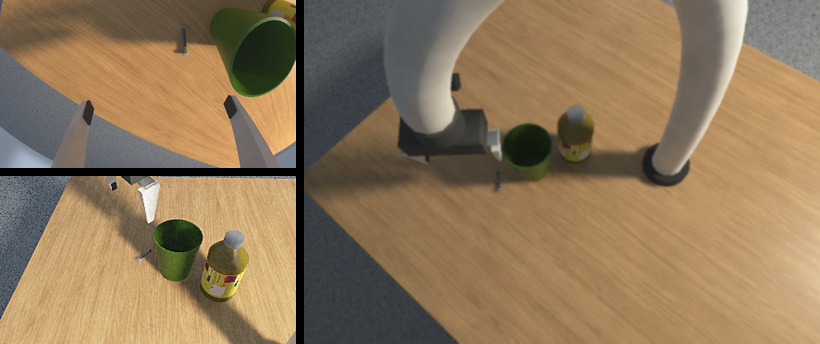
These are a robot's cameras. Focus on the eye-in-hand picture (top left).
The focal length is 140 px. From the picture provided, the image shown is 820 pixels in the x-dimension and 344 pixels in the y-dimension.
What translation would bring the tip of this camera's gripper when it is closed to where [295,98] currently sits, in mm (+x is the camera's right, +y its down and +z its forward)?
(411, 26, 147)

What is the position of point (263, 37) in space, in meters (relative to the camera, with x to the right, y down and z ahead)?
(0.150, -0.060, 0.138)

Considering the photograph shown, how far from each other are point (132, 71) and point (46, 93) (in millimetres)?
1462

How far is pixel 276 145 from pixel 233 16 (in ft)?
2.35

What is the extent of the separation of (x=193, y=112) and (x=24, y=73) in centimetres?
160.9

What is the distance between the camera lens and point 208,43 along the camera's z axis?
7.77 inches

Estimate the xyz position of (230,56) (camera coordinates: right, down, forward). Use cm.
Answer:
(7.0, -2.3, 10.7)

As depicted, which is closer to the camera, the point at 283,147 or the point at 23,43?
the point at 23,43

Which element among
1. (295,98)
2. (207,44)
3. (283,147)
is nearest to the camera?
(207,44)

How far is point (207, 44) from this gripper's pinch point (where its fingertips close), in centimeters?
14.2

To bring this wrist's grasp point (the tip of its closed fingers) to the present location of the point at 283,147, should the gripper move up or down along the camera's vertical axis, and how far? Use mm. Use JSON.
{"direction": "down", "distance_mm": 320}

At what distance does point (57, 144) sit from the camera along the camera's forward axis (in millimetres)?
2135

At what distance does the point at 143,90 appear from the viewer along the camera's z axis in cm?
26.4

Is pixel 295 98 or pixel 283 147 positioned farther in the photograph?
pixel 283 147

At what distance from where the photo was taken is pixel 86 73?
24.7 cm

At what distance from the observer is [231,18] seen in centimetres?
12.3

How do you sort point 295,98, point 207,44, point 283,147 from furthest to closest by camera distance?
point 283,147 > point 295,98 > point 207,44

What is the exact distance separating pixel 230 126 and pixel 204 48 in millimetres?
246

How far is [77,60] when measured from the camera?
0.753ft

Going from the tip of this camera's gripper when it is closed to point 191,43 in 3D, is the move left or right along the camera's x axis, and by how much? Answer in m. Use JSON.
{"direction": "right", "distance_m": 0.054}

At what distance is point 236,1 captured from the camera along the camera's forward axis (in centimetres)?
15.2

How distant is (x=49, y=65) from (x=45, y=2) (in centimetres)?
12.6

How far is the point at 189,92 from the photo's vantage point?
0.857 ft

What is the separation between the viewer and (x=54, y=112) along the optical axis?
1.45 meters

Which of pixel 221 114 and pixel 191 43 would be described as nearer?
pixel 191 43

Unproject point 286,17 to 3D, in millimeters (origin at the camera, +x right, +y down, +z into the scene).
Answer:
(171, -82, 105)

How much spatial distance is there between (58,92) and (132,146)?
1.14m
